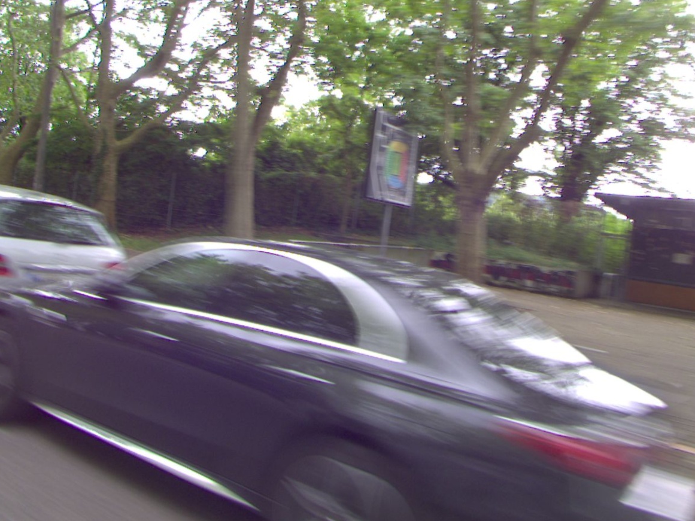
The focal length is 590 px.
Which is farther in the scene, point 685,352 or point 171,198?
point 171,198

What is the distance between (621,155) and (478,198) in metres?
13.4

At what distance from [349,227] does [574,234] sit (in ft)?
30.2

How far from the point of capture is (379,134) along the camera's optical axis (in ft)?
60.5

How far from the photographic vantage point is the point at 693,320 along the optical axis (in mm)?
15777

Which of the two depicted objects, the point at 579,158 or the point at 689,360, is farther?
the point at 579,158

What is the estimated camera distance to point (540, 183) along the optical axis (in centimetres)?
2806

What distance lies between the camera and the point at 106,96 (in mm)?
21411

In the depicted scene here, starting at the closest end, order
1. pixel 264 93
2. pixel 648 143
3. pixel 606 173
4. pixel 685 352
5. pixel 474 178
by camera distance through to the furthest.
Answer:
pixel 685 352 → pixel 474 178 → pixel 264 93 → pixel 648 143 → pixel 606 173

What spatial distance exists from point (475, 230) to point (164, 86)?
16.1 m

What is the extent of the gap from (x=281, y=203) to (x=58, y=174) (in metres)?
10.3

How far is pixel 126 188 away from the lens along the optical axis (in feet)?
88.0

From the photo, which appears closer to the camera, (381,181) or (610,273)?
(381,181)

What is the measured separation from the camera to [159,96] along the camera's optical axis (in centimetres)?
2493

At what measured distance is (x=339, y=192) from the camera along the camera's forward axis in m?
24.8

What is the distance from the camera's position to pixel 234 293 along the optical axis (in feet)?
10.5

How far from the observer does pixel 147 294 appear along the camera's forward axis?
3.95 meters

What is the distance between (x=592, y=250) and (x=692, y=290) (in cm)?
333

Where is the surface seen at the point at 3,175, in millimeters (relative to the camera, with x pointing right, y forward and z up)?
(-14654, 26036, 3527)

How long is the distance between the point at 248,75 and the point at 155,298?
15.0ft

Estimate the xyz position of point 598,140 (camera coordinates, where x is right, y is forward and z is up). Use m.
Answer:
(11.17, 25.55, 5.15)

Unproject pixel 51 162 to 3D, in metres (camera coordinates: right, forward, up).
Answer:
(-13.25, 27.18, 4.26)

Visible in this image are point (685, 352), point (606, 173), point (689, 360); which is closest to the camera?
point (689, 360)
